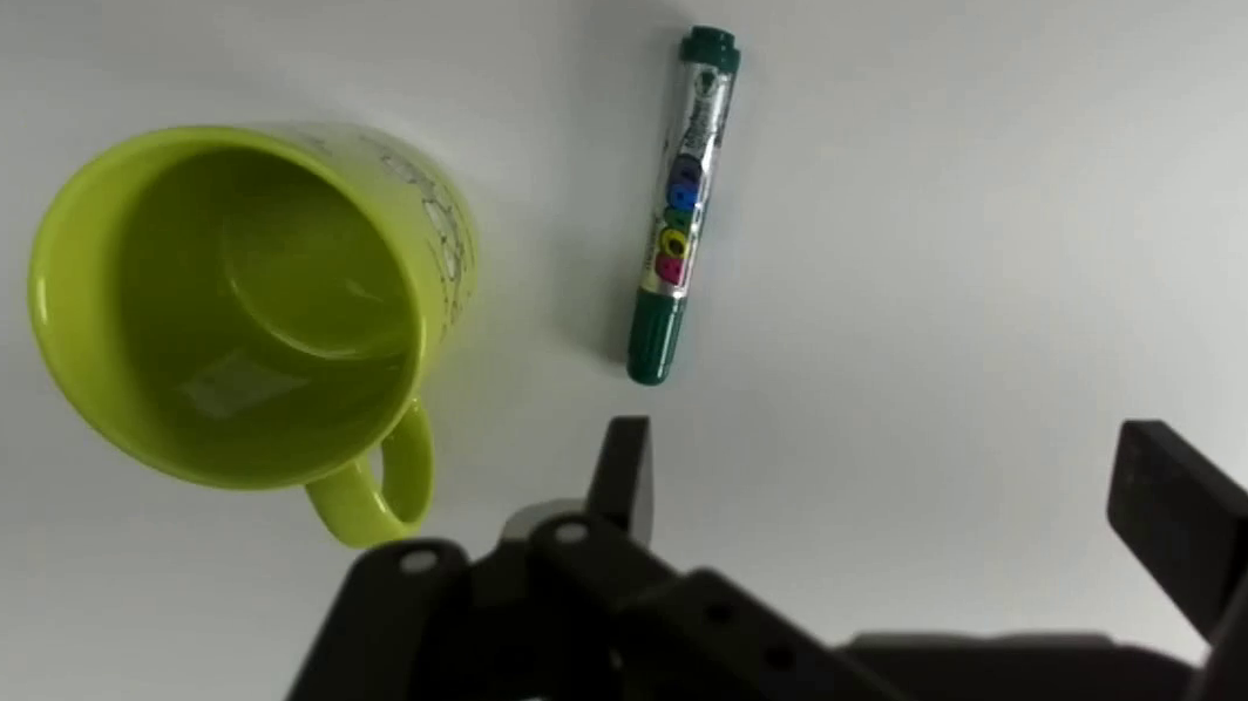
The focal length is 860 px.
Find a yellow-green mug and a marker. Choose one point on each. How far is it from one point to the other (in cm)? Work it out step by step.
Yellow-green mug: at (255, 265), depth ≈ 27.8 cm
Marker: at (707, 48), depth ≈ 27.1 cm
Offset in the image plane ≈ 16.1 cm
Depth offset = 27.8 - 27.1 = 0.7 cm
Distance = √(offset in the image plane² + depth offset²) = √(16.1² + 0.7²) = 16.1 cm
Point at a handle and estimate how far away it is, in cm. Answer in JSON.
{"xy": [370, 517], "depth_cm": 23.4}
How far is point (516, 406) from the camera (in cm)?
31.0
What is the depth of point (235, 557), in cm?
31.4
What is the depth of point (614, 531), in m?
0.12
